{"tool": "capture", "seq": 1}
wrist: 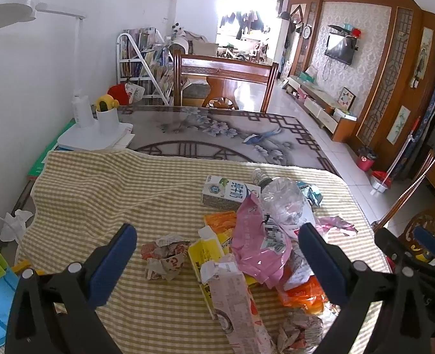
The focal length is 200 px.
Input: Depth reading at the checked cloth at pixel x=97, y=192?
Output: 33.0 cm
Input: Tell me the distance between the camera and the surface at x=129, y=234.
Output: 9.4 cm
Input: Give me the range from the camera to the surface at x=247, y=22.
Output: 390.8 cm
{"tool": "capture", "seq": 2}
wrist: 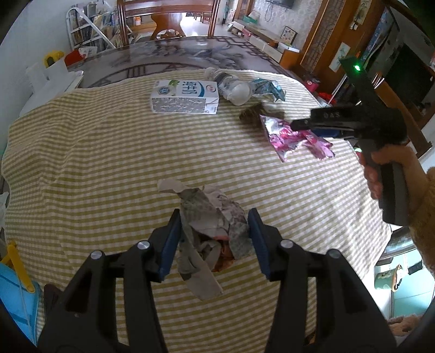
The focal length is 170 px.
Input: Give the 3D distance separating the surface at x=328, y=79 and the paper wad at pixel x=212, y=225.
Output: 259.8 cm
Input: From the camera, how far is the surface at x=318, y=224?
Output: 20.5 cm
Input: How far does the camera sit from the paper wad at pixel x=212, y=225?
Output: 10.4 cm
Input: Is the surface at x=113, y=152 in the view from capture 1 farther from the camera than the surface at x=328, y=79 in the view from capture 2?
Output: no
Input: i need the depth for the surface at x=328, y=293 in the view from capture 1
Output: 6.9 cm
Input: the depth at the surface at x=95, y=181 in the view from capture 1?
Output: 34.7 cm
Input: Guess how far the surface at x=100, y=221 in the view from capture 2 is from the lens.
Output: 16.3 cm
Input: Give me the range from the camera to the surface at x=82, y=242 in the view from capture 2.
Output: 14.4 cm
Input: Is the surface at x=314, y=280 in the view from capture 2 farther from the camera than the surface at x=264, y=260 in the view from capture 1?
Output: no
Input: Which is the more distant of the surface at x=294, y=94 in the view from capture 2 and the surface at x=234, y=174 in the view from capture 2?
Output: the surface at x=294, y=94 in the view from capture 2
